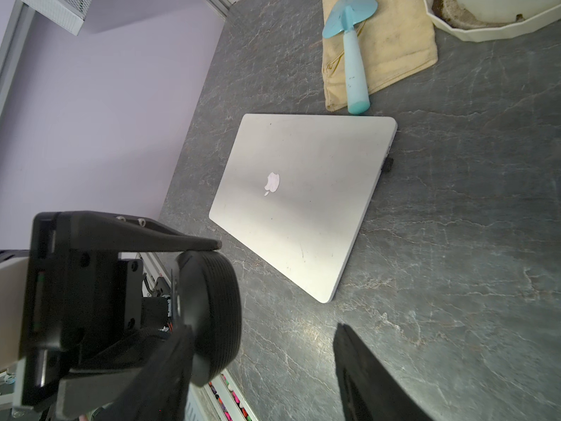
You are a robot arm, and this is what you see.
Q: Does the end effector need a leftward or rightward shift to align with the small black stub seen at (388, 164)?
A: Right.
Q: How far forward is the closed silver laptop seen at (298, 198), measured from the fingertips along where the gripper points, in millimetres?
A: 238 millimetres.
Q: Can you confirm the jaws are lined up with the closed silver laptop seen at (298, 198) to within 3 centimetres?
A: No.
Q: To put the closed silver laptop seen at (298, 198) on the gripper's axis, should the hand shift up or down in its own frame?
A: Down.
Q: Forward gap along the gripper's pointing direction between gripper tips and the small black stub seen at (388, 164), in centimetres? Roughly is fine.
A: 19 centimetres.
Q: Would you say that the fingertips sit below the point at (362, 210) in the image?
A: Yes.
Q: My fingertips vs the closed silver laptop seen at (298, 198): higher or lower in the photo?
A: Lower.
